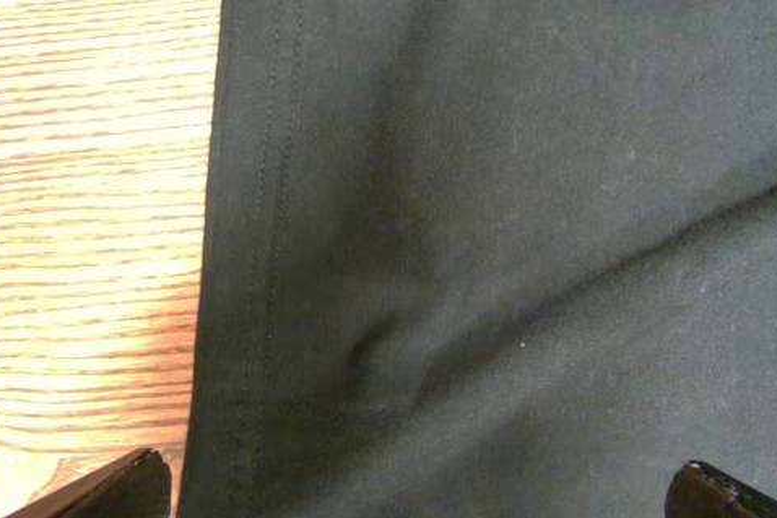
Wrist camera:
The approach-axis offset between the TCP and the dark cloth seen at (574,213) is 7.8 cm.
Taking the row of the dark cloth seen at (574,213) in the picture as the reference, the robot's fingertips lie below it.
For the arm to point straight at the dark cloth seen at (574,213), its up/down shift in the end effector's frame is 2.6 cm up.
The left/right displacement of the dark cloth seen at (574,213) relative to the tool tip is 4.5 cm to the right.
